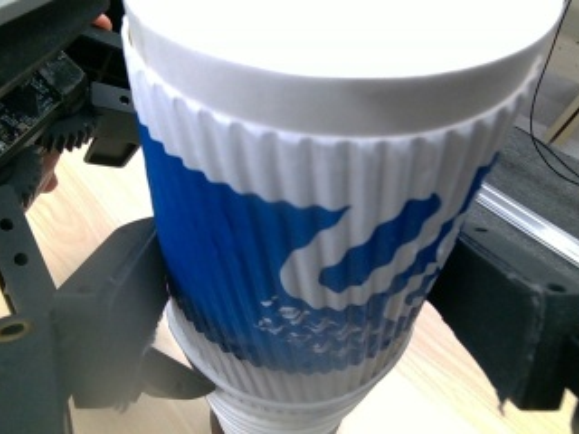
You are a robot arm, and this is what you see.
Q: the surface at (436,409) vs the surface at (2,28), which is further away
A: surface at (436,409)
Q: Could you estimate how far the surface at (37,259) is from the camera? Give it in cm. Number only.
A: 10.0
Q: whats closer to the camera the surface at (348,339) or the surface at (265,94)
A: surface at (265,94)
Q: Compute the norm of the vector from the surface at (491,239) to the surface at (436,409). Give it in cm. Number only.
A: 33.6
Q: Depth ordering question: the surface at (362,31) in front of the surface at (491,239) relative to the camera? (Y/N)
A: Y.
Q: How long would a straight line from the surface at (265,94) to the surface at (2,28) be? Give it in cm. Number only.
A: 6.5
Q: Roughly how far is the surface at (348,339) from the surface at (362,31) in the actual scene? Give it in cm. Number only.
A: 5.1
